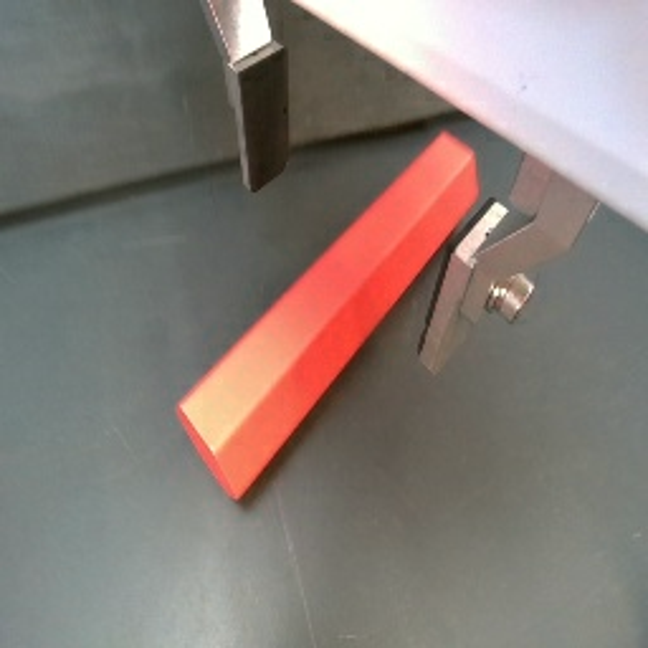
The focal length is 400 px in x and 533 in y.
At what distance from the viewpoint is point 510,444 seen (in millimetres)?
151

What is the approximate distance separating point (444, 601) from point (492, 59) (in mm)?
117

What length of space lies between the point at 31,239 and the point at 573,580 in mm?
248

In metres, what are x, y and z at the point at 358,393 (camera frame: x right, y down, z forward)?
(0.017, 0.020, 0.158)

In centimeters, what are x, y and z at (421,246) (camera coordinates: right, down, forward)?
(4.4, -2.5, 16.6)

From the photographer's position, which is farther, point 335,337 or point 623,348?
point 623,348

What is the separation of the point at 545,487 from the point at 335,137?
0.532 ft

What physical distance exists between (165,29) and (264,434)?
0.157 m

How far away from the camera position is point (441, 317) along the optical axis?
11.9 cm

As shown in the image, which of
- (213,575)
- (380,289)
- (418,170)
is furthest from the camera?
(418,170)

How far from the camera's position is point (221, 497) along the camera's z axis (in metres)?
0.138

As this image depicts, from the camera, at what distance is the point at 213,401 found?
0.401 feet

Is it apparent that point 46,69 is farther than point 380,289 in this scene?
Yes

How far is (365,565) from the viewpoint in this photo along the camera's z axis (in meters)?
0.130

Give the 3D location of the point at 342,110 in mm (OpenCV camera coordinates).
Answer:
(15, -89, 216)

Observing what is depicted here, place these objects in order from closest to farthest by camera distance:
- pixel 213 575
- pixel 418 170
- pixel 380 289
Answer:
pixel 213 575 → pixel 380 289 → pixel 418 170

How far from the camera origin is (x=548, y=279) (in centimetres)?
18.8

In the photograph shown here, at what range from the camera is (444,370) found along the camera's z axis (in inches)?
6.46

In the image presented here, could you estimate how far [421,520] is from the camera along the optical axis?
137 mm

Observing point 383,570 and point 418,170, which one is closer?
point 383,570

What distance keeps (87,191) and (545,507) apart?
8.80 inches

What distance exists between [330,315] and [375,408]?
0.037 meters

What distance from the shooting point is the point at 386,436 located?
0.493 feet
